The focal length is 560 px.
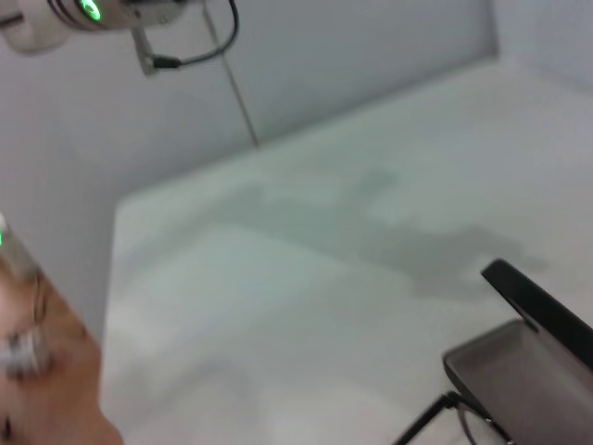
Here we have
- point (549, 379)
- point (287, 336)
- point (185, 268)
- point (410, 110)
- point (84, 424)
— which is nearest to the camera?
point (549, 379)

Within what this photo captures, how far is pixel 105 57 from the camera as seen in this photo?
2.422ft

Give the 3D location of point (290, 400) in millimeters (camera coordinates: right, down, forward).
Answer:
(-9, 132, 423)

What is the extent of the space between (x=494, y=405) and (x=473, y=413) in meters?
0.01

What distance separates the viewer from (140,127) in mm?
789

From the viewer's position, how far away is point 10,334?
1.78 metres

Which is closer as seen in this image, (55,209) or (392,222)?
(392,222)

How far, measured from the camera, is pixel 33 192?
0.80 meters

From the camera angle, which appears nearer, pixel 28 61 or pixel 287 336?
pixel 287 336

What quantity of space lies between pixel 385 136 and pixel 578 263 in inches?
12.40

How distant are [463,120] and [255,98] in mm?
293

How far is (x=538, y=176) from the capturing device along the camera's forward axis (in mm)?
558

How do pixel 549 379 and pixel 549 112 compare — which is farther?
pixel 549 112

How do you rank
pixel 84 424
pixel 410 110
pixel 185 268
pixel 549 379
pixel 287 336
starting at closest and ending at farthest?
pixel 549 379
pixel 287 336
pixel 185 268
pixel 410 110
pixel 84 424

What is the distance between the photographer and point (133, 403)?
0.47 metres

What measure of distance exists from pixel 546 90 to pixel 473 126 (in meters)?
0.11

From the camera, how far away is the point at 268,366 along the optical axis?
1.495 ft

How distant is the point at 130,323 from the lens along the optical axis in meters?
0.56

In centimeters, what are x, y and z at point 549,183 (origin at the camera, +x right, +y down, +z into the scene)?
(23.8, -4.0, 54.6)

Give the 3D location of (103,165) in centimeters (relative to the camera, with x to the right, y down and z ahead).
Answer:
(-28.2, -8.3, 79.9)

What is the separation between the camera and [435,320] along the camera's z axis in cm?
44.8

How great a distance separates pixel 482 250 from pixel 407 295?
0.08m

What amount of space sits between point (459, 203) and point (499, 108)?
7.67 inches
